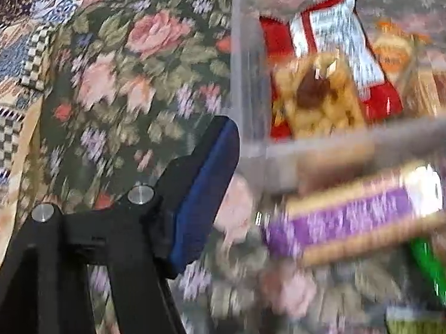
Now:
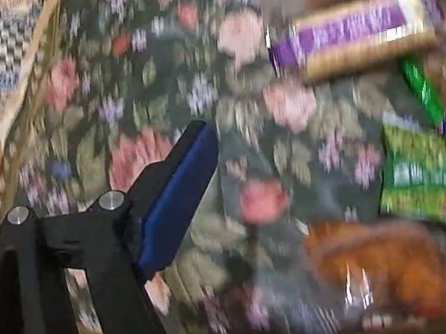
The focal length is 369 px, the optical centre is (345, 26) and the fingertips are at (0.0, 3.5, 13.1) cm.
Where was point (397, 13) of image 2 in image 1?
[403, 198]
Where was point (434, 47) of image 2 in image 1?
[444, 228]
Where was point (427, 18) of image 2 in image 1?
[437, 199]
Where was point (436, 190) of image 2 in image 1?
out of view
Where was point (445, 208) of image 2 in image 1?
out of view
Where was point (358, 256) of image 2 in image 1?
out of view
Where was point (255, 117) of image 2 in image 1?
[252, 306]
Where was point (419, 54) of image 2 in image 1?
[428, 235]
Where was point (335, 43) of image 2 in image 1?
[333, 236]
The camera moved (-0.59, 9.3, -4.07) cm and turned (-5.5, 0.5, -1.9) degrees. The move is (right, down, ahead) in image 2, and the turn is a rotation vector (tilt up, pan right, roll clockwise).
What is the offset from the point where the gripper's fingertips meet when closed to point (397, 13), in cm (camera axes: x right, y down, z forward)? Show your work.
Same point in image 1: (403, 198)
Lens distortion: too large to triangulate
Estimated depth ≈ 25.1 cm
Right of the camera = (x − centre x) × depth ÷ focal length = (397 − 345) × 25.1 ÷ 369 = 3.5 cm
Down from the camera = (y − centre y) × depth ÷ focal length = (13 − 26) × 25.1 ÷ 369 = -0.9 cm
From the fingertips = (right, down, depth) − fingertips = (3.5, -0.9, 25.1) − (0.0, 3.5, 13.1) = (3.5, -4.4, 12.0) cm
Between the fingers? no
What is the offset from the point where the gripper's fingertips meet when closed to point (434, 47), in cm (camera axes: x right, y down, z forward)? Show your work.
Same point in image 1: (444, 228)
Lens distortion: too large to triangulate
Estimated depth ≈ 25.5 cm
Right of the camera ≈ 6.3 cm
Down from the camera ≈ 1.5 cm
From the fingertips = (right, down, depth) − fingertips = (6.3, 1.5, 25.5) − (0.0, 3.5, 13.1) = (6.3, -2.0, 12.4) cm
Between the fingers? no
